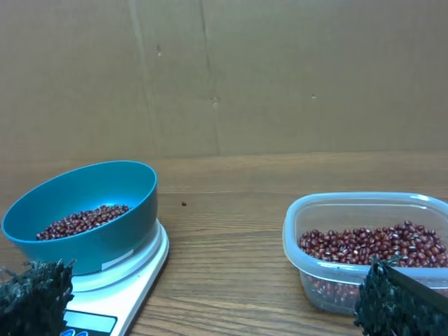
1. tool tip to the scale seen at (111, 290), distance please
Close to 26.1 centimeters.
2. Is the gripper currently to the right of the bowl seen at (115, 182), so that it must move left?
Yes
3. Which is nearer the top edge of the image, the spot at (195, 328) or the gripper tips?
The gripper tips are nearer the top of the image than the spot at (195, 328).
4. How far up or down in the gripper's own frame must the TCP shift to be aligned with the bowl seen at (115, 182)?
The TCP, moving up or down in the end effector's frame to center on the bowl seen at (115, 182), needs to go 12.3 centimeters down.
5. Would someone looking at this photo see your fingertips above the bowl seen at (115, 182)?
No.
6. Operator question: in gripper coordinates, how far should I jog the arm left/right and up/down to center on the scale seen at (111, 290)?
The gripper should go 11.3 centimeters left and 17.5 centimeters down.
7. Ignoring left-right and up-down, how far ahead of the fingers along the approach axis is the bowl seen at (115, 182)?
Estimated 29.9 centimeters.
